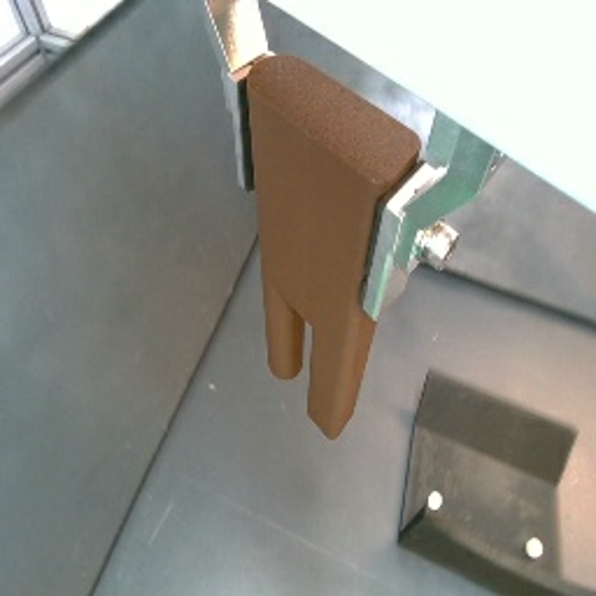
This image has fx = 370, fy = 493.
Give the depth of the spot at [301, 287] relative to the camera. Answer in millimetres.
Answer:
Somewhere near 164 millimetres.
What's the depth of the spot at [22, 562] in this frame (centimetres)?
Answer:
About 24.1 centimetres.
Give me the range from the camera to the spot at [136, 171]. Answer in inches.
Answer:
13.0 inches.
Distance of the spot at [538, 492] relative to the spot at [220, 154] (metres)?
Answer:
About 0.385 metres, straight-line.
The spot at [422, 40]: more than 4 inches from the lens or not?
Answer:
No.
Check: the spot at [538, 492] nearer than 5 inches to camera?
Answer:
No.
